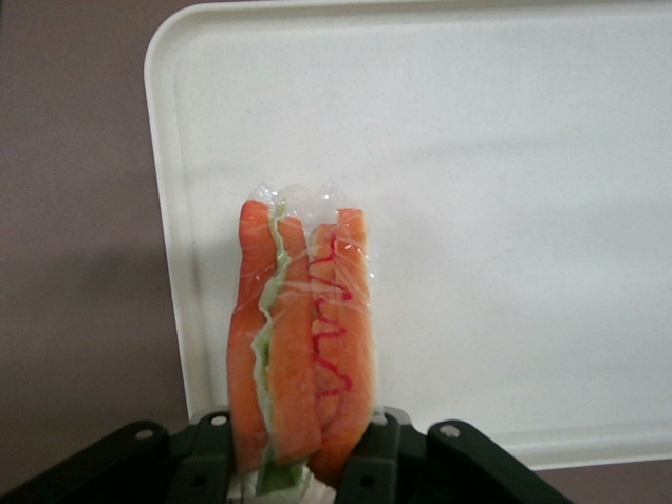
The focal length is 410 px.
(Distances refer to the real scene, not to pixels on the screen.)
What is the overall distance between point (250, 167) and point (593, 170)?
0.632ft

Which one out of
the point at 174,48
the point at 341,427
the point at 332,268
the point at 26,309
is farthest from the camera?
the point at 26,309

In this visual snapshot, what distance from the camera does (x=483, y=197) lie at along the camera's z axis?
0.231 m

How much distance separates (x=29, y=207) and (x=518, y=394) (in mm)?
302

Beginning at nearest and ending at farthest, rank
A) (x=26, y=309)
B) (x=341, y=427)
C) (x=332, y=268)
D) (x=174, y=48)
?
(x=341, y=427), (x=332, y=268), (x=174, y=48), (x=26, y=309)

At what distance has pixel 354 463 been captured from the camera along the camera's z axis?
0.092 m

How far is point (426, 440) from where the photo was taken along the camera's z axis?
11.5cm

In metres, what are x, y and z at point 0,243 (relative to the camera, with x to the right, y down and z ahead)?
(-0.184, -0.005, 0.225)

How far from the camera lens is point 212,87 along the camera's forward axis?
21.5 centimetres

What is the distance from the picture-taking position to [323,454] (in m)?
0.094

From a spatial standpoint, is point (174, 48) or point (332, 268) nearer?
point (332, 268)

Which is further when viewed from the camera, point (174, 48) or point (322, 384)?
point (174, 48)

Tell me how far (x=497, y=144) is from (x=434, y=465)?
18.0cm

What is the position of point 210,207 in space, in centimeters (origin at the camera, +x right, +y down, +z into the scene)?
(-6.8, -2.4, 22.4)

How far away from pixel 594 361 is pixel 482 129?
0.158 meters

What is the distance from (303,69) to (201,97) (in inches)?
2.20

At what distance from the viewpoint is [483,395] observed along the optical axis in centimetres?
24.9

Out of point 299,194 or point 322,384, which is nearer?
point 322,384

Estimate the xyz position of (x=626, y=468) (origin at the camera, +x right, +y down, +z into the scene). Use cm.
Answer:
(18.9, 14.1, 26.2)

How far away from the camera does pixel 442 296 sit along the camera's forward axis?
0.238 metres

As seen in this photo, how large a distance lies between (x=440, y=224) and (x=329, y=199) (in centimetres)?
6.4

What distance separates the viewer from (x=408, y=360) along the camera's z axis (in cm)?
24.3

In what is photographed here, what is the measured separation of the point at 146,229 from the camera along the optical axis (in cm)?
22.7
